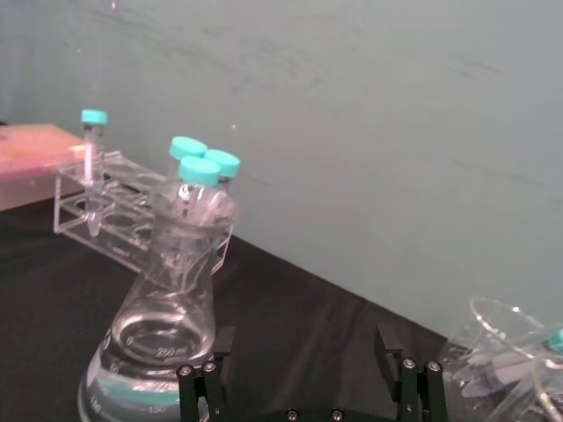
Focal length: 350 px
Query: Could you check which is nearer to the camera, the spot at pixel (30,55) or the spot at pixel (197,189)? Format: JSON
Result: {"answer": "spot at pixel (197,189)"}
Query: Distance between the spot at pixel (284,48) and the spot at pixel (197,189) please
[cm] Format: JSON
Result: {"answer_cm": 44.0}
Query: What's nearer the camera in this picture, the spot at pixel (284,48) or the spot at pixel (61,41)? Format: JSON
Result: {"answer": "spot at pixel (284,48)"}
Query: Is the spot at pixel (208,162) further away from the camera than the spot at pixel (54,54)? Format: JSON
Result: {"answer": false}
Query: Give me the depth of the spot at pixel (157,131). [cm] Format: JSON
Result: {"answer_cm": 76.3}
